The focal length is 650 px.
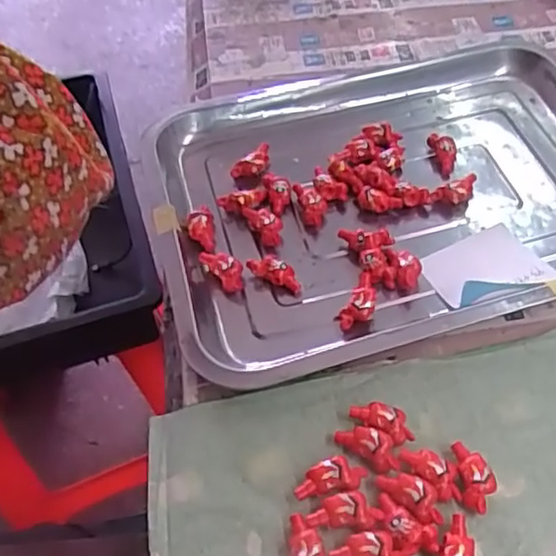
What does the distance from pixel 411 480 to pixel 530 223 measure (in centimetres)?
21.5

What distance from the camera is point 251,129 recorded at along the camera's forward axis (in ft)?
1.713

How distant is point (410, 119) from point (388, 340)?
0.745 ft

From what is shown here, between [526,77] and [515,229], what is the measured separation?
0.168 m

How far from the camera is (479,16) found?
623mm

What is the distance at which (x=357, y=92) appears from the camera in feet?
1.749

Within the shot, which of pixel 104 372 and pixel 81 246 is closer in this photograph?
pixel 81 246

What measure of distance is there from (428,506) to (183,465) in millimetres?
135

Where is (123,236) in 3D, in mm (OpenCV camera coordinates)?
(-187, -51, 822)

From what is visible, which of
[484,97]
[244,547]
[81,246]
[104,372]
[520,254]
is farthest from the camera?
[104,372]

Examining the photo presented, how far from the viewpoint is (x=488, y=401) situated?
366 millimetres

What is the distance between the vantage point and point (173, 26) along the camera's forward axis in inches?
82.85

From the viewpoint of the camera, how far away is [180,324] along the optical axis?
1.343ft

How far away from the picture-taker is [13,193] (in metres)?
0.191

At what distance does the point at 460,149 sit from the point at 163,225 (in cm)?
23.5

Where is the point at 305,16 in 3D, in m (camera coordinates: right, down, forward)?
(0.029, -0.262, 0.653)

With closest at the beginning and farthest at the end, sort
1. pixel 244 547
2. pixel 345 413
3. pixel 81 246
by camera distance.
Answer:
pixel 244 547 < pixel 345 413 < pixel 81 246

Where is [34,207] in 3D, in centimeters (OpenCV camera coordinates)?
(-7.2, -2.1, 20.3)

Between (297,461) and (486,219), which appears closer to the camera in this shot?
(297,461)

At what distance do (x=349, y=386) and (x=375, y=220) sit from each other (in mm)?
143

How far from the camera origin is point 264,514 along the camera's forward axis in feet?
1.127

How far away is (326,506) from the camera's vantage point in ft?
1.087

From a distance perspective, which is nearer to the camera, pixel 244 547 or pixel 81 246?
pixel 244 547
